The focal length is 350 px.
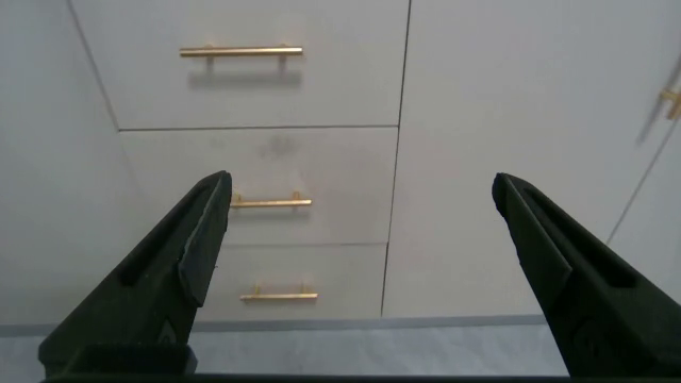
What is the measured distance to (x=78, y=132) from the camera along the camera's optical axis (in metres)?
0.494

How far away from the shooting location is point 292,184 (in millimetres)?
578

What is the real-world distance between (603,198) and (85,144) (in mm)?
865

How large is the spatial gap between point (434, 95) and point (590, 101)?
9.39 inches

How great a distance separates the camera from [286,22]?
1.425 feet

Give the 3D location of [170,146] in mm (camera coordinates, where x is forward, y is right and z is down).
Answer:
(525, -254, -67)

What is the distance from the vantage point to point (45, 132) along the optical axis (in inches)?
19.50

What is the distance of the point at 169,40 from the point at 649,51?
2.113 feet

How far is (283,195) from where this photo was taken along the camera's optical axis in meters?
0.589

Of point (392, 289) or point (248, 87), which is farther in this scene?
point (392, 289)

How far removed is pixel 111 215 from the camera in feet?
1.935

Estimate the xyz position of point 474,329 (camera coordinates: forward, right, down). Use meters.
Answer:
(0.815, 0.319, 0.327)

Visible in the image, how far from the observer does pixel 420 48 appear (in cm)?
46.1

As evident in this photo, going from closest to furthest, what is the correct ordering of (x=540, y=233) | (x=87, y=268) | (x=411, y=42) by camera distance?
1. (x=540, y=233)
2. (x=411, y=42)
3. (x=87, y=268)

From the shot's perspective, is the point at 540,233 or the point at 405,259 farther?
the point at 405,259

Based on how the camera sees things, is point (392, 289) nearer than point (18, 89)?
No

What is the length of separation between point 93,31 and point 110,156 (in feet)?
0.586

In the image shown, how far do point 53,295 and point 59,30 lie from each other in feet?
1.855

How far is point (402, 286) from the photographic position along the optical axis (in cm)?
75.2

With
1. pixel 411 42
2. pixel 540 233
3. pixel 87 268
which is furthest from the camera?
pixel 87 268

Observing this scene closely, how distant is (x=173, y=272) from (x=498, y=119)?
1.780 ft

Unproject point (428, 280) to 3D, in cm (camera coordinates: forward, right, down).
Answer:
(74.2, 19.1, 19.2)

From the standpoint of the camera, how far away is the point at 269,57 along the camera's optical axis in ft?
1.506
